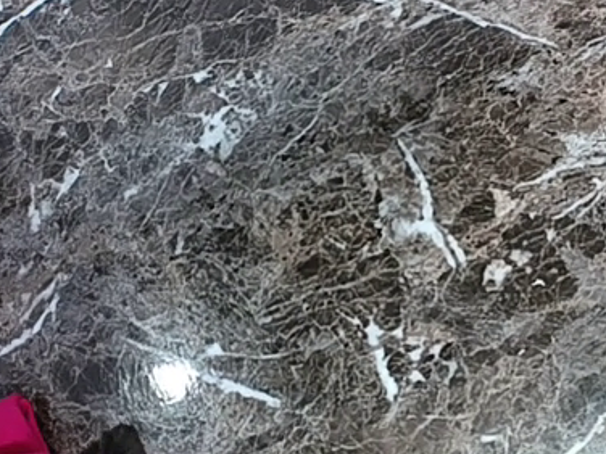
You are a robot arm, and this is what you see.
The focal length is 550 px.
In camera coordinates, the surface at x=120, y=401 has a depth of 27.1 centimeters.
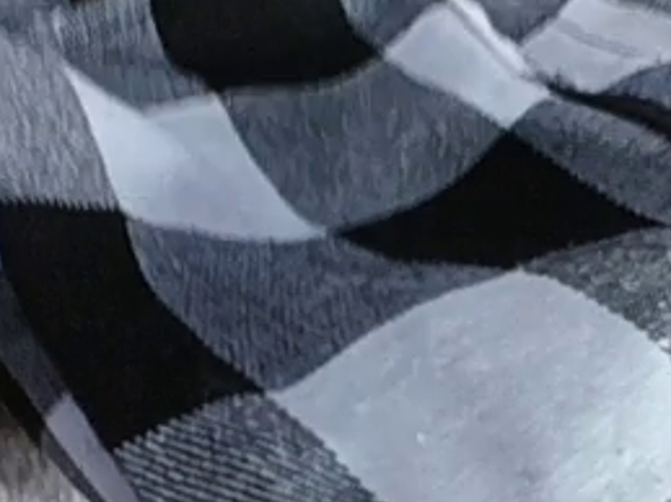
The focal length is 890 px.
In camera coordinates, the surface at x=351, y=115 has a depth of 15.4 centimeters.
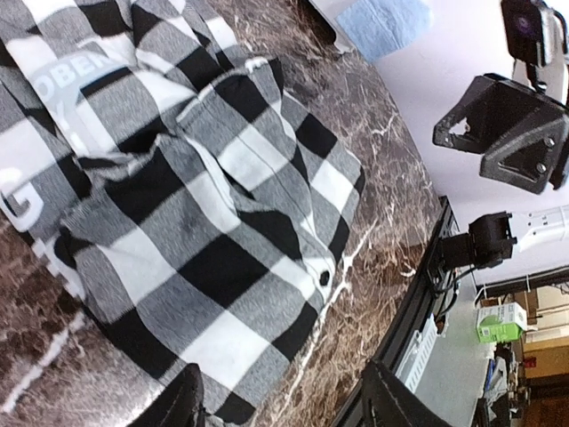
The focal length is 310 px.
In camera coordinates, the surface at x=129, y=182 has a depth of 15.5 centimeters.
